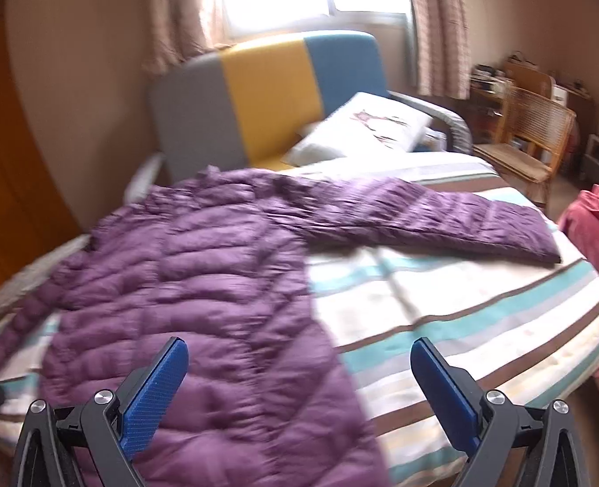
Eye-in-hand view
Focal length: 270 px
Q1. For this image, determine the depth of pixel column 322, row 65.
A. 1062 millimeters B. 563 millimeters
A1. A.

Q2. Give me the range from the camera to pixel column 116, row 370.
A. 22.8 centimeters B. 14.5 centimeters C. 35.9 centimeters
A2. A.

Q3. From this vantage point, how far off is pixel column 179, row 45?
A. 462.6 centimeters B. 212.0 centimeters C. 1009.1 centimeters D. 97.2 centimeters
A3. D.

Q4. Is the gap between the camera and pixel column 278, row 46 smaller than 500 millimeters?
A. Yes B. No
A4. B.

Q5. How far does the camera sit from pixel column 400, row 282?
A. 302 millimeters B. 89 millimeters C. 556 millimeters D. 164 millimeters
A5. A.

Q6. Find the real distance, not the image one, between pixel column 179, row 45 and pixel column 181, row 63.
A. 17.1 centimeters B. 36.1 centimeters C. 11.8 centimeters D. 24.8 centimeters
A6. C.

